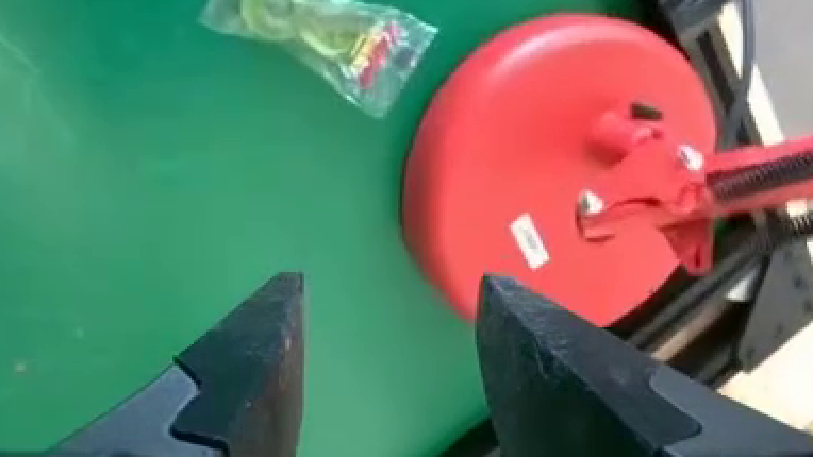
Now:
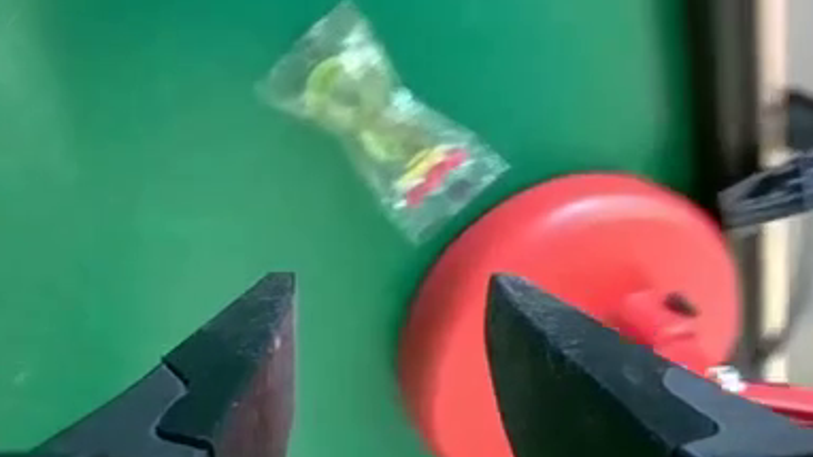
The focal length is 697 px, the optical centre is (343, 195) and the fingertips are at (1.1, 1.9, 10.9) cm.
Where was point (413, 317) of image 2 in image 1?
[409, 191]
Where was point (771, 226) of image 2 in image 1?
[720, 11]
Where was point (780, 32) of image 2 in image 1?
out of view
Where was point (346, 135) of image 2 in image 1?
[290, 39]
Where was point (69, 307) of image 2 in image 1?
[103, 261]
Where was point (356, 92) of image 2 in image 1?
out of view
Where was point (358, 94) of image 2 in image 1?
[288, 0]
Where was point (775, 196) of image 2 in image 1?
out of view
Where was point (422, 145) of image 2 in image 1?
[357, 31]
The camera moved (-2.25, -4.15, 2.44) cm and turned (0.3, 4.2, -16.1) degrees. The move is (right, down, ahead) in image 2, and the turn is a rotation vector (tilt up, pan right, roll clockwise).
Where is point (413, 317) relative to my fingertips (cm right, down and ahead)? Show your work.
Same point in image 1: (409, 191)
Lens distortion: small
With the camera's turn undone = (409, 191) rotated by (-0.3, -4.2, 16.1) degrees = (356, 206)
Parallax in y = 206 − 317 = -111 px
Pixels from centre = 206 − 195 = 11 px
Depth = (focal length × move down − pixels from centre × move ahead) ÷ parallax = (697 × (-4.15) − 11 × 2.44) ÷ (-111) = (-2892.55 − 26.84) ÷ (-111) = -2919.39 ÷ (-111) = 26.3 cm
Right of the camera = (x − centre x) × depth ÷ focal length = (413 − 343) × 26.3 ÷ 697 = 2.6 cm
Down from the camera = (y − centre y) × depth ÷ focal length = (317 − 195) × 26.3 ÷ 697 = 4.6 cm
From the fingertips = (right, down, depth) − fingertips = (2.6, 4.6, 26.3) − (1.1, 1.9, 10.9) = (1.5, 2.7, 15.4) cm
Would the fingertips close on that exact spot? no
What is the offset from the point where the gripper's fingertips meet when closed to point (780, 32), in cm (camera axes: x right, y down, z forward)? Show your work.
Same point in image 1: out of view, so can't triangulate
Estimated depth ≈ 26.1 cm
Right of the camera ≈ 16.6 cm
Down from the camera ≈ -6.2 cm
From the fingertips = (right, down, depth) − fingertips = (16.6, -6.2, 26.1) − (1.1, 1.9, 10.9) = (15.5, -8.1, 15.2) cm
Would the fingertips close on that exact spot? no
